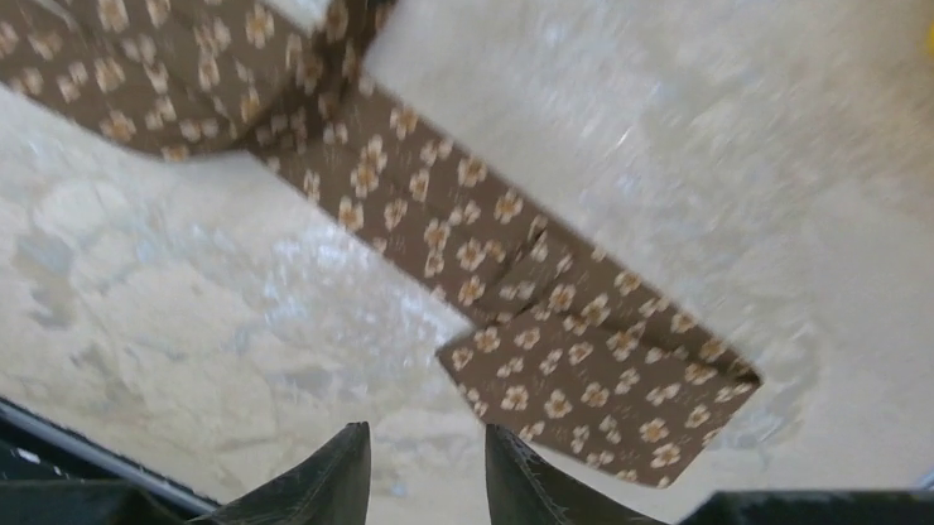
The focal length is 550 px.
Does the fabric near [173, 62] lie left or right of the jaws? left
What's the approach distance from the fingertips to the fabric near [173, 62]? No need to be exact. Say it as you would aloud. one hundred twenty-two millimetres
